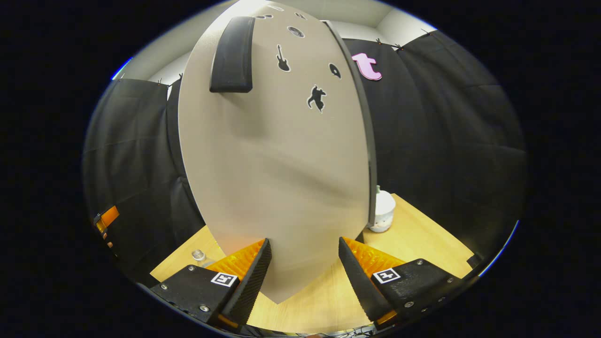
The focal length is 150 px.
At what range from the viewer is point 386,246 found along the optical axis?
0.400 metres

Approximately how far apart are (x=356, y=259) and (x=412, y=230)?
1.790 ft

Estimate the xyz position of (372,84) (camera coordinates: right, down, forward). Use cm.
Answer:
(46.6, -64.8, 73.1)

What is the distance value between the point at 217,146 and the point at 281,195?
0.090 meters

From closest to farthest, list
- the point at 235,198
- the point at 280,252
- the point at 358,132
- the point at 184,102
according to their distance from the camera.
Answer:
the point at 184,102, the point at 235,198, the point at 280,252, the point at 358,132

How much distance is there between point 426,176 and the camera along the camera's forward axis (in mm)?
791

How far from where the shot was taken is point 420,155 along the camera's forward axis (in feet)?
2.546

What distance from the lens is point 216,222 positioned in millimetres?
111

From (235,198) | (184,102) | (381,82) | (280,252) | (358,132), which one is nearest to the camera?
(184,102)

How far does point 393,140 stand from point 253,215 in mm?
930

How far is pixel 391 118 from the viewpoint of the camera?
75.9cm

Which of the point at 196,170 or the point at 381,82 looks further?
the point at 381,82

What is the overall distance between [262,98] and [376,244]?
0.569 metres

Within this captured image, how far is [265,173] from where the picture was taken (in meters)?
0.147

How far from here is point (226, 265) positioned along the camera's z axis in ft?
0.280

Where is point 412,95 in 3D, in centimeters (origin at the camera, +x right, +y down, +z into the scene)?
(80.5, -62.7, 71.2)

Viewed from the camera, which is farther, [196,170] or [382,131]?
[382,131]

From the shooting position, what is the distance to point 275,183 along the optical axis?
0.157 m

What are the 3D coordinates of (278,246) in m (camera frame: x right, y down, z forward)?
(-0.027, 0.102, 0.160)

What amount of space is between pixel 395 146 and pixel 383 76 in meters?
0.574

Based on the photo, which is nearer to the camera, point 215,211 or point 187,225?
point 215,211

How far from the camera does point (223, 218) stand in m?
0.116

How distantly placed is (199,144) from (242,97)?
0.216 ft
